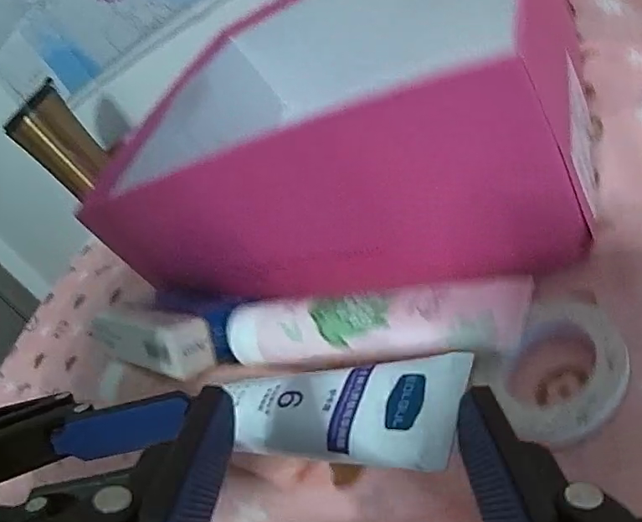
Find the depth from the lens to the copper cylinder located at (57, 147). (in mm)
555 millimetres

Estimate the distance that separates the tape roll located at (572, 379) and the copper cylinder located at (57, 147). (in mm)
591 millimetres

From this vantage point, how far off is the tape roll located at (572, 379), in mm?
171 millimetres

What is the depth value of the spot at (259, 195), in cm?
23.2 centimetres

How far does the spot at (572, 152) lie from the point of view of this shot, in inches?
6.9 inches

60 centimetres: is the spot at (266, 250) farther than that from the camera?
no

